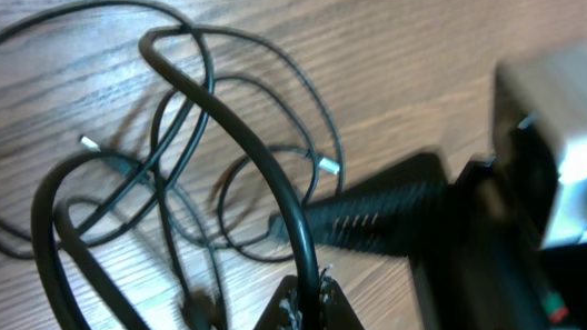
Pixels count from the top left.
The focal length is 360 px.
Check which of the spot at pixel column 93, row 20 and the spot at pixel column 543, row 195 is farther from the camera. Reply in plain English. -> Probably the spot at pixel column 93, row 20.
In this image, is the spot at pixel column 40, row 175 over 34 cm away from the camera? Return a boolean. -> False
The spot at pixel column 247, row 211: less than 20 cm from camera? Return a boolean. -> False
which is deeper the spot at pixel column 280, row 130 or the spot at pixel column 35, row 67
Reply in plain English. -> The spot at pixel column 280, row 130 is deeper.
